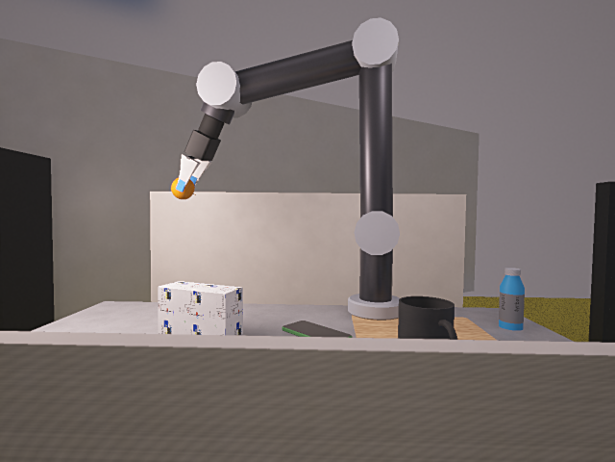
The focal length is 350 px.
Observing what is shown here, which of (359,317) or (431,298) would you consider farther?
(359,317)

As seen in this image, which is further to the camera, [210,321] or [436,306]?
[210,321]

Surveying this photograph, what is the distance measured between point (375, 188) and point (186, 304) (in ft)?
1.58

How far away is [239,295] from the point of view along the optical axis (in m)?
0.69

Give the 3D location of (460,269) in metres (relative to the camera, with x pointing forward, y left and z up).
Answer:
(1.224, -0.538, -0.137)

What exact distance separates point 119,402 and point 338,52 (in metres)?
0.82

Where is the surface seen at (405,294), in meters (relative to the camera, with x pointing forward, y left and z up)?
(1.232, -0.348, -0.223)

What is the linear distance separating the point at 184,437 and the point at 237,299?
491mm

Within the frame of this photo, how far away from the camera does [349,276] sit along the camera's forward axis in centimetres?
123.5

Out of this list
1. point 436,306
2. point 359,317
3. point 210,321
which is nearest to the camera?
point 436,306

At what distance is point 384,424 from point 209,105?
83.9cm

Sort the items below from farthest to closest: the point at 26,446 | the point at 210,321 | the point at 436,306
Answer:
the point at 210,321
the point at 436,306
the point at 26,446

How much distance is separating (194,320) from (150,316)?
22.0 centimetres

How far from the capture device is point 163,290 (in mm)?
694

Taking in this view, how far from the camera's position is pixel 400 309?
540 mm

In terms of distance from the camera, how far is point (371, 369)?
0.631ft

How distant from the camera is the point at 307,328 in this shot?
2.362ft

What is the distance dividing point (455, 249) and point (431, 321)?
2.615 feet

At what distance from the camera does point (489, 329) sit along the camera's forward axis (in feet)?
2.47

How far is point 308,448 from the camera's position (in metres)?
0.20

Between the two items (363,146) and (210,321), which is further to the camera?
(363,146)

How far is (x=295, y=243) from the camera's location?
4.049 feet

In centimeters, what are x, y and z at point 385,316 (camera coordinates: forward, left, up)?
(79.8, -17.9, -19.5)
